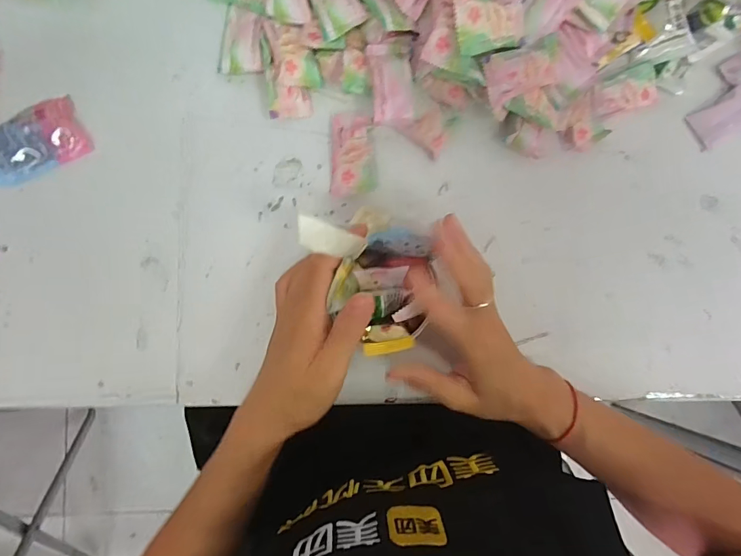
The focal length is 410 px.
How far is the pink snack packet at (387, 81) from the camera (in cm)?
32.4
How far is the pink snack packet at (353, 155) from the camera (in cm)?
33.2
